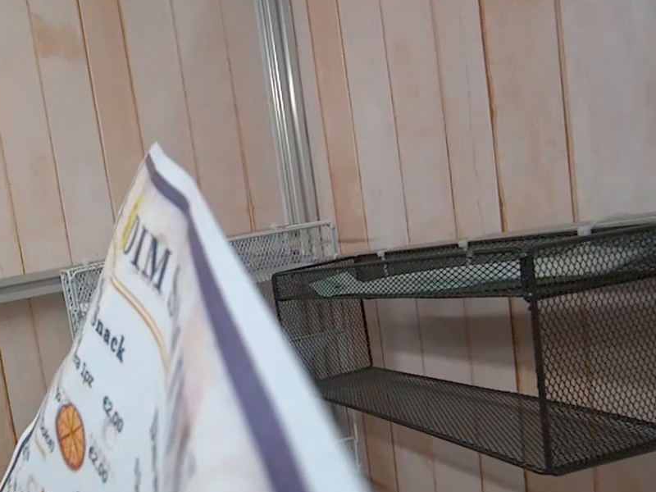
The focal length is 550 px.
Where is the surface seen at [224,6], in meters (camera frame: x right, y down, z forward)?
(-0.148, -0.306, 0.804)

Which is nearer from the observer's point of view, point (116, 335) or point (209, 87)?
point (116, 335)

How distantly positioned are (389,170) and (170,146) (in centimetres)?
28.0

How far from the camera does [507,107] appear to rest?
582 millimetres

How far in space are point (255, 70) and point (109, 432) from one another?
0.769 m

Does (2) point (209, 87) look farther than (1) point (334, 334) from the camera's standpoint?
Yes

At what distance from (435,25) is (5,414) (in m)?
0.629

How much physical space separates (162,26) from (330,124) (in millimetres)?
254

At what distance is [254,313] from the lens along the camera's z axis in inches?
3.39

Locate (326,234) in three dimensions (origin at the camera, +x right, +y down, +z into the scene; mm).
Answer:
(-8, -12, 735)

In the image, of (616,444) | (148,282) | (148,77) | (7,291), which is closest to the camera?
(148,282)

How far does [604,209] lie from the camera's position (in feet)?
1.711

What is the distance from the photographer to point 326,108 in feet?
2.564

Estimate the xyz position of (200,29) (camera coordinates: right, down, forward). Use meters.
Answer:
(-0.177, -0.276, 0.784)

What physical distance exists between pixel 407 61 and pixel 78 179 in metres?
0.400

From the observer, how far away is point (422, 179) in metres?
0.661

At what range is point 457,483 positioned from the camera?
666 mm

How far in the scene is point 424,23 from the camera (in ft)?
2.122

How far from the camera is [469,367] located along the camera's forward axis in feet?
2.076

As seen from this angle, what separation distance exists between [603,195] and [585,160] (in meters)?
0.030

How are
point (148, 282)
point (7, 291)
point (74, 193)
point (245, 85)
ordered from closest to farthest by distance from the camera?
point (148, 282)
point (7, 291)
point (74, 193)
point (245, 85)

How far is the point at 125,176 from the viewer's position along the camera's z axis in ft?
2.351

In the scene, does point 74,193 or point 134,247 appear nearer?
point 134,247
